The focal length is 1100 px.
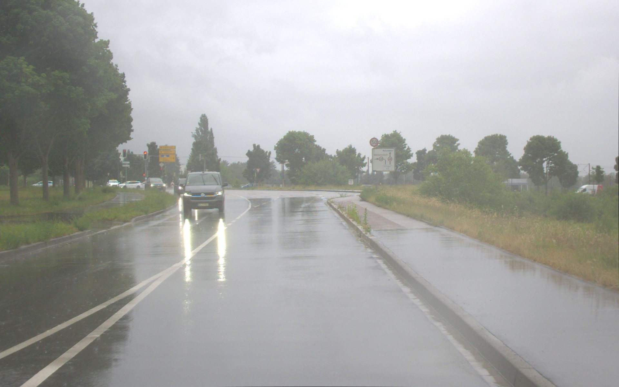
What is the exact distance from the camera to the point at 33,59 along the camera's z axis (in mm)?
48343

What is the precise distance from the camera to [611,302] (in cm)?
1320

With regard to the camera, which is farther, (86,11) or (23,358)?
(86,11)

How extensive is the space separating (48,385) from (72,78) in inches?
1648

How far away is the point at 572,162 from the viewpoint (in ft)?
43.7

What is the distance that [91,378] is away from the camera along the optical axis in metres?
8.25

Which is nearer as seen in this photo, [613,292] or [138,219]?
[613,292]

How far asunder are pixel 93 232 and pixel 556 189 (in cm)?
1977

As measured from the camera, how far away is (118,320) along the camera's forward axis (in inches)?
465

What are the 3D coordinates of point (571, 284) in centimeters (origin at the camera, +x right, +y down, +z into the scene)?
(319, 115, 1338)

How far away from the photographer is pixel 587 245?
53.0 ft

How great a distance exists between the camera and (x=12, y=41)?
48.8m

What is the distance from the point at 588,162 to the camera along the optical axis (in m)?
13.3

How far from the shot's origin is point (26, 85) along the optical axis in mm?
47954

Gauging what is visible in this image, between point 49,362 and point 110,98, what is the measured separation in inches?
2044

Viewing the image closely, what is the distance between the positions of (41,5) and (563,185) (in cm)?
3914

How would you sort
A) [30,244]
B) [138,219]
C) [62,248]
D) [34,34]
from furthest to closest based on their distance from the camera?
1. [34,34]
2. [138,219]
3. [62,248]
4. [30,244]

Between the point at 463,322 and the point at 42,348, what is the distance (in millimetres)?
4070

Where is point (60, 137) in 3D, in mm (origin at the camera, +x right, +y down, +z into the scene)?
(-14088, -2959, 62954)

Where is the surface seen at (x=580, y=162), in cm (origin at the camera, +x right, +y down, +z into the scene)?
(329, -33, 1333)

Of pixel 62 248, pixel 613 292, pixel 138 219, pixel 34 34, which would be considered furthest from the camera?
pixel 34 34

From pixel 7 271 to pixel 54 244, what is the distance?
2.71 metres

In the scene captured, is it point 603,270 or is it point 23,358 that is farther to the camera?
point 603,270
